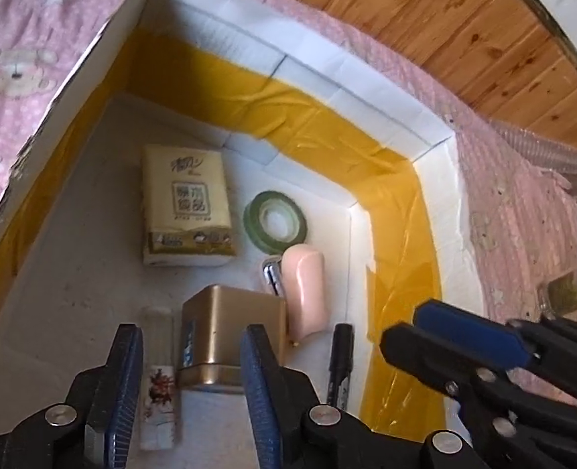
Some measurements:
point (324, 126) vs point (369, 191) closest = point (324, 126)
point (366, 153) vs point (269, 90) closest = point (269, 90)
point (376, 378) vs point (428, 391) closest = point (428, 391)
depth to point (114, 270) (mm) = 224
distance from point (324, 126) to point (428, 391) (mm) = 182
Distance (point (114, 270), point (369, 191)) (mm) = 204
